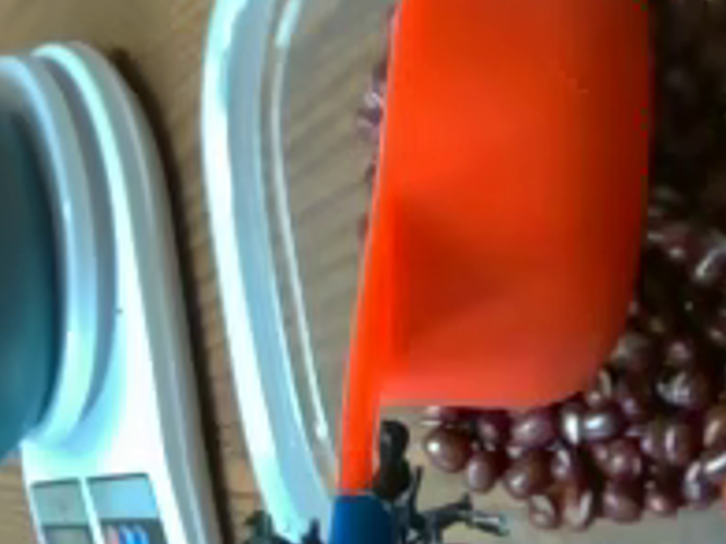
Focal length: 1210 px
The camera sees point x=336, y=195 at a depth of 209 mm.
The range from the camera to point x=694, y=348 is 171 mm.
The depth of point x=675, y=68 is 171 mm.
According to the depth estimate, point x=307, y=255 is 207 mm from the camera.
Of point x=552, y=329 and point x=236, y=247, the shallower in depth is point x=552, y=329.
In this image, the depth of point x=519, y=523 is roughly 198 mm.
